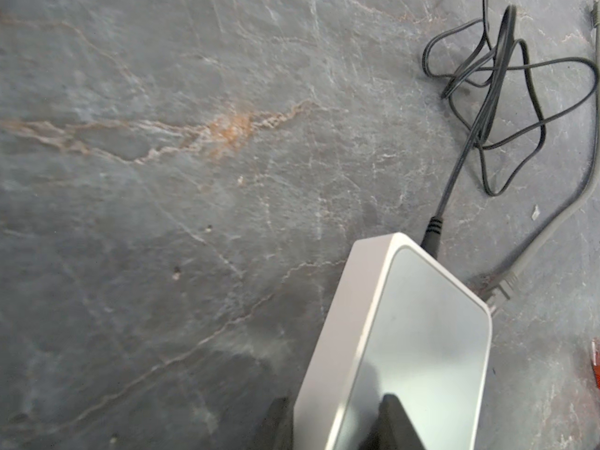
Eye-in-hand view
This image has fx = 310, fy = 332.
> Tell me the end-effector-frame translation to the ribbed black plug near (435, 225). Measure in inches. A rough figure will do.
right by 2; up by 1; forward by 3
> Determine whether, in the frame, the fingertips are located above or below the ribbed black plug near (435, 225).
below
